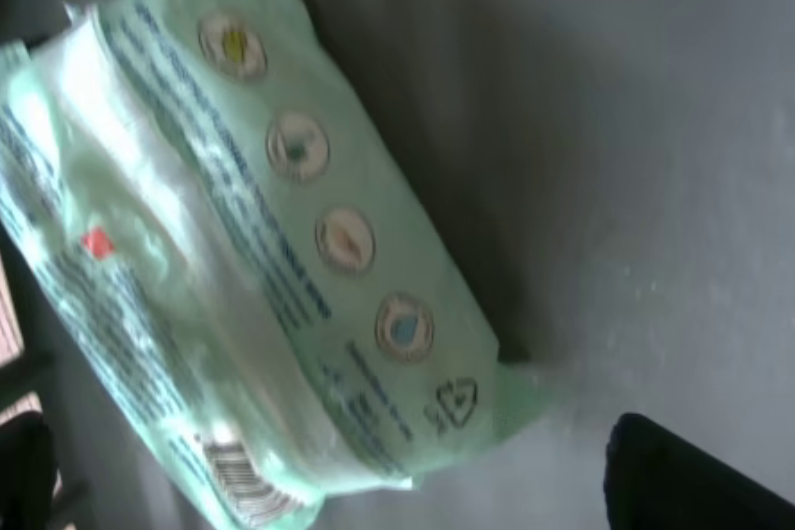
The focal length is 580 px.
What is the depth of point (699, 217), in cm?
11.9
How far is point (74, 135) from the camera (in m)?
0.103
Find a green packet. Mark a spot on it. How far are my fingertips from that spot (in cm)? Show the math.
Where the fingertips would meet: pixel (316, 447), depth ≈ 9.5 cm
Green packet: pixel (203, 201), depth ≈ 10.2 cm
Ahead = object depth - fingertip depth = 10.2 - 9.5 = 0.7 cm
Right of the fingertips ≈ -2.0 cm
Down from the fingertips ≈ -4.1 cm
Straight-line distance = sqrt(ahead^2 + right^2 + down^2) = sqrt(0.7^2 + (-2.0)^2 + (-4.1)^2) = 4.6 cm
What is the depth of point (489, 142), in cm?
12.0
